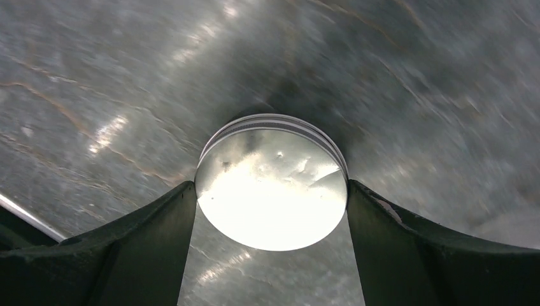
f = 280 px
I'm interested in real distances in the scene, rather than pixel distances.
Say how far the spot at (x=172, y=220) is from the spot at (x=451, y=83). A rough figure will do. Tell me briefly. Looks like 14 centimetres.
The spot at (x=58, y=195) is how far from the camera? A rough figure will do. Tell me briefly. 18 centimetres from the camera.
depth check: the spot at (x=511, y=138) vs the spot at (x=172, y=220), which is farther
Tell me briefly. The spot at (x=511, y=138) is further away.
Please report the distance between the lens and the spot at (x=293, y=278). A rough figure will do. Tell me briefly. Approximately 21 centimetres.
